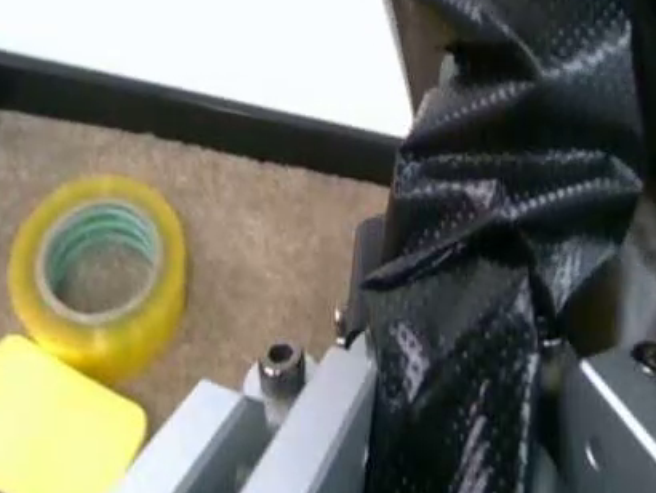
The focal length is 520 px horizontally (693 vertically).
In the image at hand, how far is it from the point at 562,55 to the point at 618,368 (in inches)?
1.57

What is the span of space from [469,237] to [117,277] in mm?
412

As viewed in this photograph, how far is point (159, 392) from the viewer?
41.4cm

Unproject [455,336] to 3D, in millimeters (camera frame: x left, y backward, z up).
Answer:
(-21, -84, -11)

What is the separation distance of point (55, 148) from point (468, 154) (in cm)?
49.6

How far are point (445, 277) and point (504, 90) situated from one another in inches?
1.07

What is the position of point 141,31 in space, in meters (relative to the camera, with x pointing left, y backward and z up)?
(0.178, -0.512, 0.156)

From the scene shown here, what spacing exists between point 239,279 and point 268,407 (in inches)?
15.09

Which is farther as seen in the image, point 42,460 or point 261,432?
point 42,460

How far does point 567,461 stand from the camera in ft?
0.28

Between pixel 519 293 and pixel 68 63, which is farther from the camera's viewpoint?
pixel 68 63

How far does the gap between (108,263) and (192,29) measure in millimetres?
183

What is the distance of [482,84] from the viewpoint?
91 millimetres

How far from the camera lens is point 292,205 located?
0.51m

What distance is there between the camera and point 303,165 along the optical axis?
53.2cm

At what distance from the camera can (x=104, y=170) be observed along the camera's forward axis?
0.50 metres

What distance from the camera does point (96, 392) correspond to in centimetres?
38.7

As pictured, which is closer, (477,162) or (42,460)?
(477,162)

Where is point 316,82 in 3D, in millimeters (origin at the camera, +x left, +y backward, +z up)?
(11, -531, 127)

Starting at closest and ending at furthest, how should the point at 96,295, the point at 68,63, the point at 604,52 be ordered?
the point at 604,52 < the point at 96,295 < the point at 68,63

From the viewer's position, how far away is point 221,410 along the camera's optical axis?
8.2 centimetres

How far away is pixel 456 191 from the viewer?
91 millimetres

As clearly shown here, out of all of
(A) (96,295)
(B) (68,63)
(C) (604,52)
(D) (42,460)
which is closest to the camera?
(C) (604,52)
